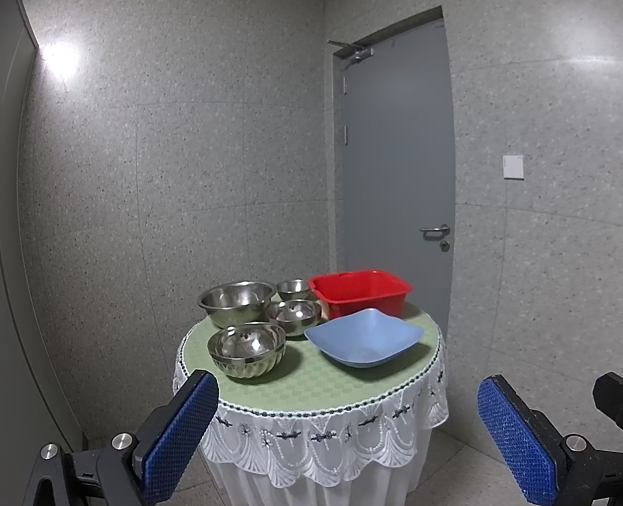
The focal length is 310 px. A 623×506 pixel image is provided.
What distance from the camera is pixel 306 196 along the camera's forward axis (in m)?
1.92

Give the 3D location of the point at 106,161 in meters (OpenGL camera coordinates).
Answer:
(-1.047, 0.483, -1.274)

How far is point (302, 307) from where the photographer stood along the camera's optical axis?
28.13 inches

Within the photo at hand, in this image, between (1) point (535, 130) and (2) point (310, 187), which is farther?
(2) point (310, 187)

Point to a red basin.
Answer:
[360,291]

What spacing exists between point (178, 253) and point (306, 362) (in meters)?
1.23

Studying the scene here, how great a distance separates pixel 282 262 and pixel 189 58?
4.472ft

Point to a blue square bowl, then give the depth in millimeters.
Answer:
[364,344], 588 millimeters

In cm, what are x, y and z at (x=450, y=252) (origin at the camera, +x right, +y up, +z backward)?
(63.1, 1.2, -131.2)

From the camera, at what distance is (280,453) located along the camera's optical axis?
0.41m

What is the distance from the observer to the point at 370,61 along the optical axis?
61.57 inches

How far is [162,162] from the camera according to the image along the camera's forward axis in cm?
143.6

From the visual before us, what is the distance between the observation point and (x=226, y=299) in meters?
0.81

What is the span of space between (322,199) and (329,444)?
5.563 ft

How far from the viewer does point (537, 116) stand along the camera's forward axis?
0.82m

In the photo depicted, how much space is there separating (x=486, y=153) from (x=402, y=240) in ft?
2.20

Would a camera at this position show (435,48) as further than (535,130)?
Yes

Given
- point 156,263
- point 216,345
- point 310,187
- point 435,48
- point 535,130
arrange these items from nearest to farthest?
point 216,345
point 535,130
point 435,48
point 156,263
point 310,187

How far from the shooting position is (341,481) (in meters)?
0.41
